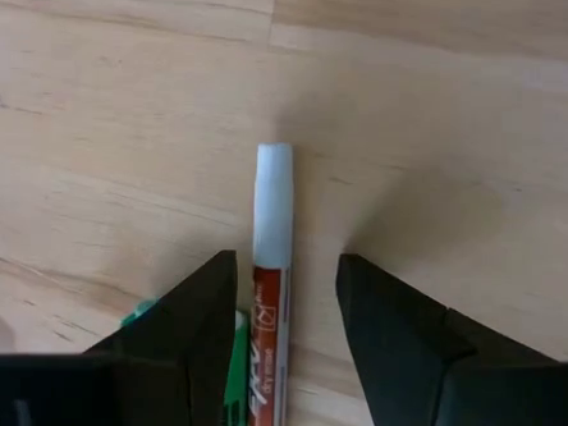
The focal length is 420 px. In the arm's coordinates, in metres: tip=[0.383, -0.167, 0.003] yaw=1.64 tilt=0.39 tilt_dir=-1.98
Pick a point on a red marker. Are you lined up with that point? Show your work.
Red marker: pixel (271, 287)
Going straight down, the gripper lands at: (296, 274)
Offset right in the image ~ -0.004 m
Offset up in the image ~ -0.001 m
Image right, in the arm's axes = (cos(yaw), sin(yaw)) = (cos(1.64), sin(1.64)) = (-0.069, 0.998)
Image up, in the arm's axes = (-sin(yaw), cos(yaw)) = (-0.998, -0.069)
Move = offset right * image right + offset up * image up = -0.004 * (-0.069, 0.998) + (-0.001) * (-0.998, -0.069) = (0.001, -0.004) m
Target = tip + move = (0.383, -0.167) + (0.001, -0.004) = (0.384, -0.171) m
Length of the move = sqrt(0.001**2 + (-0.004)**2) = 0.004 m
Lined up (within 0.02 m)? 0.004 < 0.02, so yes
